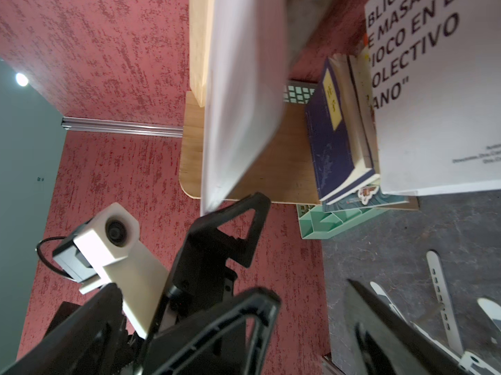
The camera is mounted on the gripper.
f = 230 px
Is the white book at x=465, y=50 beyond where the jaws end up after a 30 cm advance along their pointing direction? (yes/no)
no
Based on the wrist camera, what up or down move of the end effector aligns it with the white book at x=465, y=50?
up: 8.2 cm
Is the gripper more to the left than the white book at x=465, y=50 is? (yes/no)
yes
